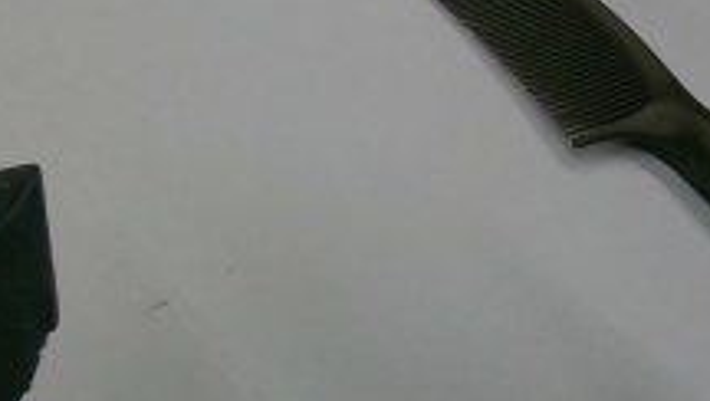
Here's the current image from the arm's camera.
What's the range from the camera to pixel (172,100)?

Around 8.2 in.

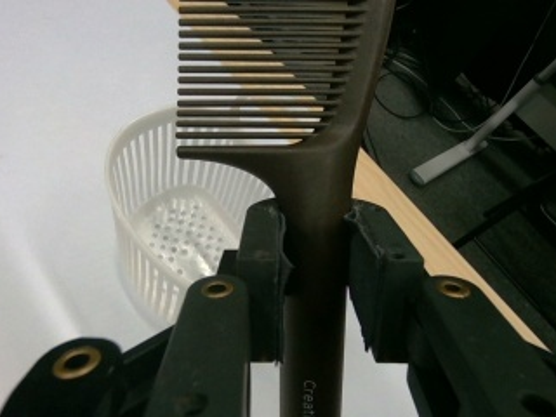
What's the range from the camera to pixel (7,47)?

Around 13.5 in.

